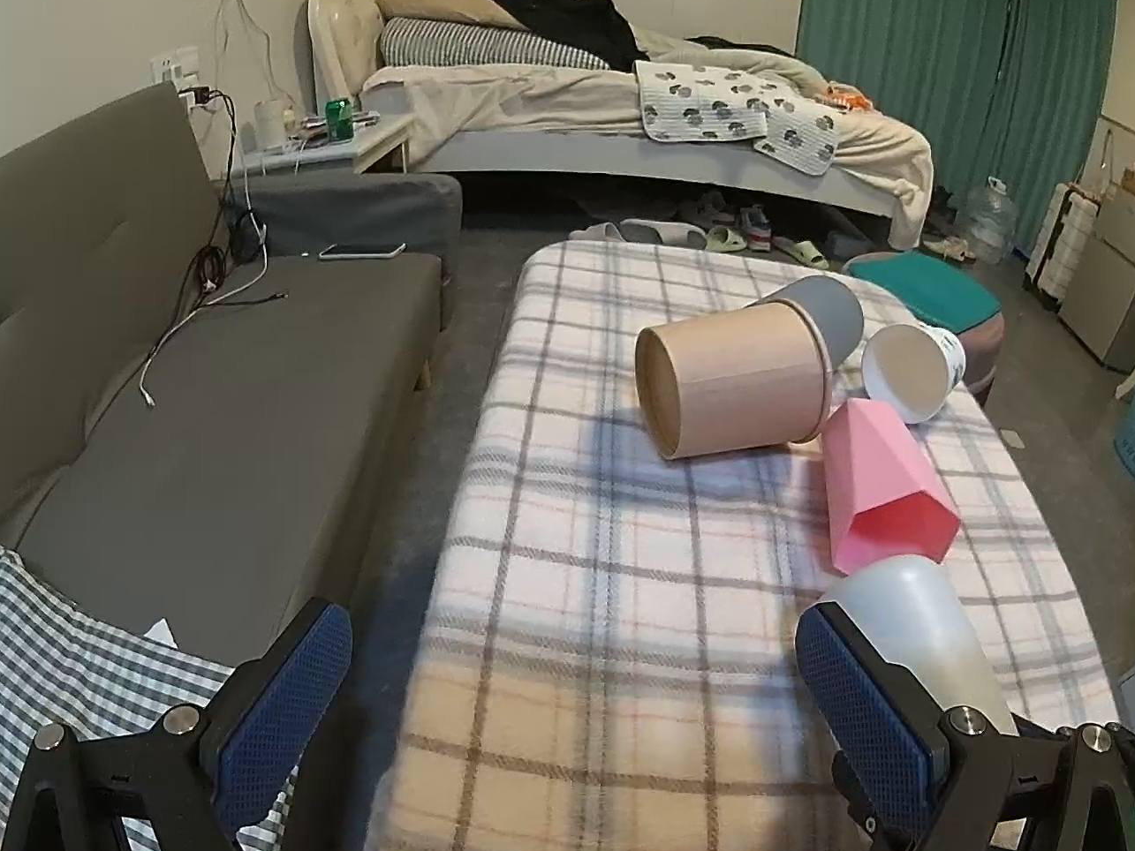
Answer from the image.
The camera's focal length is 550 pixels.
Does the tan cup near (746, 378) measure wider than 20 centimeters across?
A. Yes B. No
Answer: B
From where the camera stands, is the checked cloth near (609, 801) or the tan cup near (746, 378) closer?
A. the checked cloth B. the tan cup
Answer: A
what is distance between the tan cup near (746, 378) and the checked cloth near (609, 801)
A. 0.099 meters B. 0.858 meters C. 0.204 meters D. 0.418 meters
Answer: C
